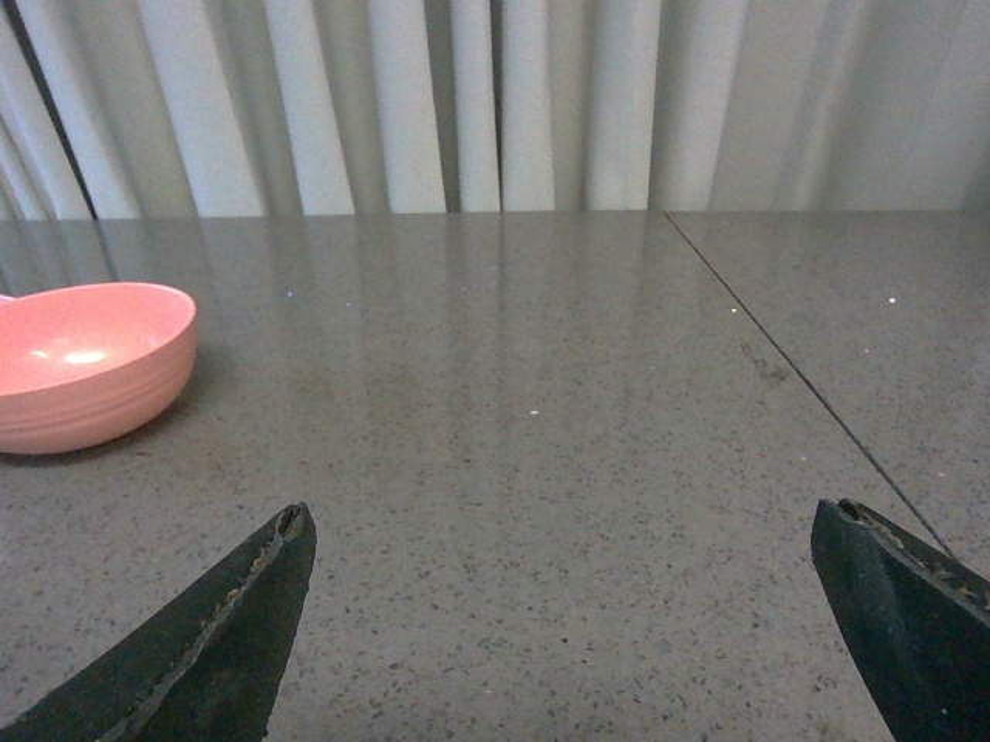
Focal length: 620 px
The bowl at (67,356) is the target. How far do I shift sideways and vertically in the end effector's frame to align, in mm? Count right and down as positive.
(-269, 104)

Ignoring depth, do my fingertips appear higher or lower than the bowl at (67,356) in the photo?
lower

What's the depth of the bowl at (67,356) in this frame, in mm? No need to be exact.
370

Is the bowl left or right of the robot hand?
left

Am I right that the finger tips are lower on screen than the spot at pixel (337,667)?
no

